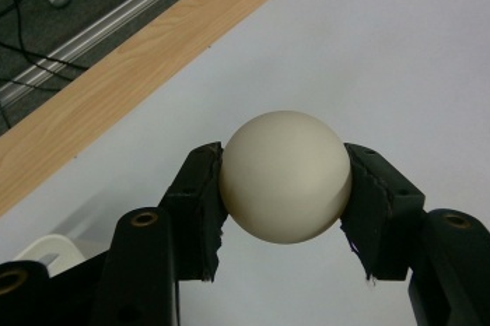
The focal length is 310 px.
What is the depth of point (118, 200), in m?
0.317
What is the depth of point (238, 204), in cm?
8.8
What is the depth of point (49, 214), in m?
0.314
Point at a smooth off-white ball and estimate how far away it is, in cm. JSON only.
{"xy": [284, 182], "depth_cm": 8.3}
